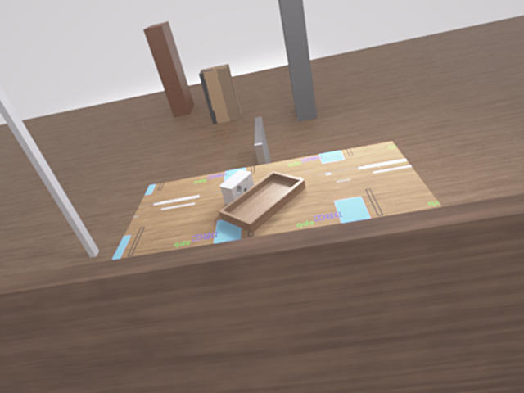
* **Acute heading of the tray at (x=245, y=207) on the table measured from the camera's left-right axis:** 48 degrees
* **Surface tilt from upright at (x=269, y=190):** 90 degrees
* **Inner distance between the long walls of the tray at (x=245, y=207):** 8.9 cm
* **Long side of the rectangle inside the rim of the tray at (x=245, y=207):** 18.1 cm
